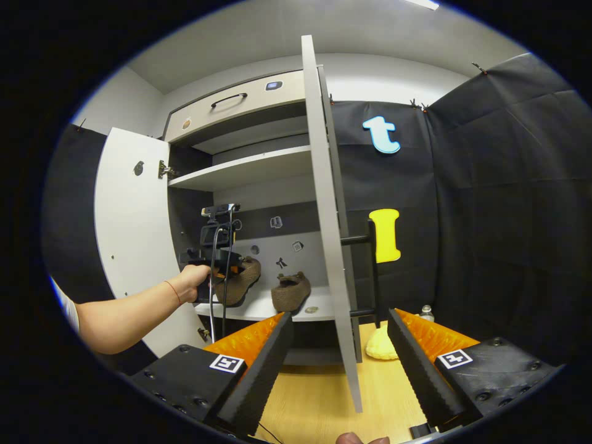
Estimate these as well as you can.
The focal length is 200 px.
the surface at (387,227) to the surface at (335,155) depth separation	58.9 centimetres.
the surface at (378,135) to the surface at (285,272) depth separation	22.5 centimetres.
the surface at (271,98) to the surface at (335,304) depth separation	25.2 centimetres.
